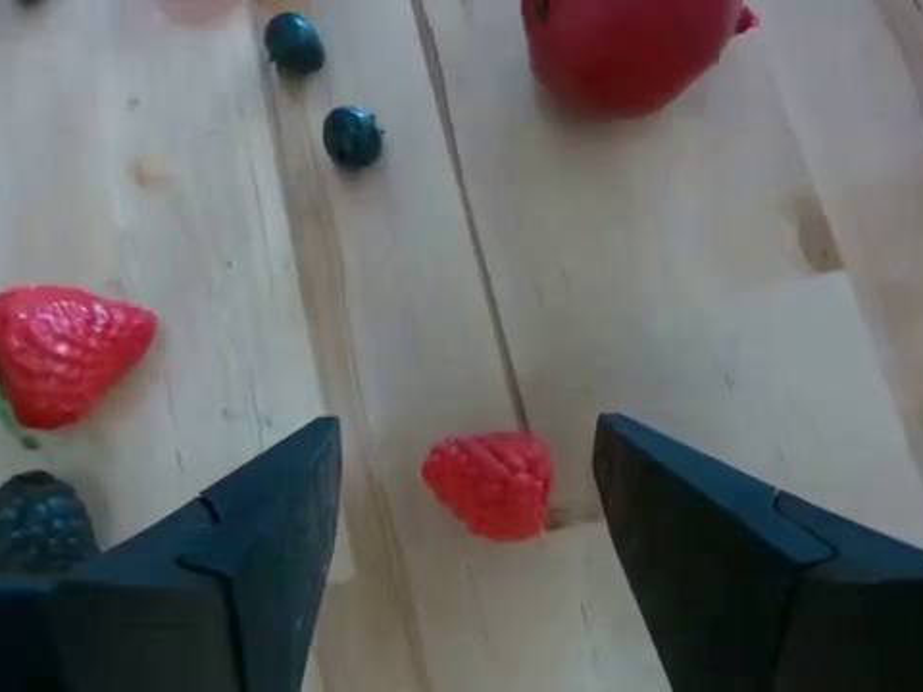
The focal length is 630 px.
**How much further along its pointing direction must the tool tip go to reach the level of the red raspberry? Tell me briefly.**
1.4 cm.

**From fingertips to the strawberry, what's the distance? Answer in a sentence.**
It's 8.8 cm.

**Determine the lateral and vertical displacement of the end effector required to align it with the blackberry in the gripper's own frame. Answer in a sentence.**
Adjust 9.3 cm left and 2.6 cm down.

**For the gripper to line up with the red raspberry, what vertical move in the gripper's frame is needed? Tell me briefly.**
A correction of 1.4 cm down.

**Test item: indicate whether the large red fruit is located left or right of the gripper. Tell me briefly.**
Right!

